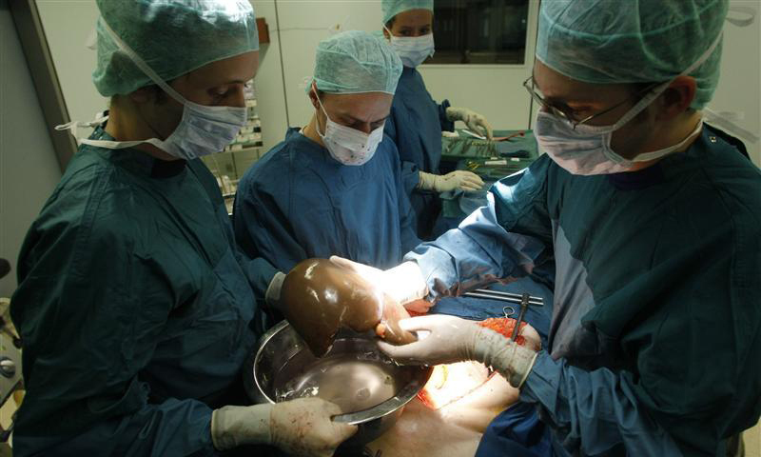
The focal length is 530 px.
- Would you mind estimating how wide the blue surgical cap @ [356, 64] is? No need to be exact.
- 16 cm
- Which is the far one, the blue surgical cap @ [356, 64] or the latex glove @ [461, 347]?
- the blue surgical cap
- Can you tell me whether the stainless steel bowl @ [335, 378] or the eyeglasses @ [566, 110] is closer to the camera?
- the eyeglasses
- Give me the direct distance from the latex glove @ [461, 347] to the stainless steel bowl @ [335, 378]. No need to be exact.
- 27 cm
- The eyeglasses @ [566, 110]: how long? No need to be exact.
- 16 cm
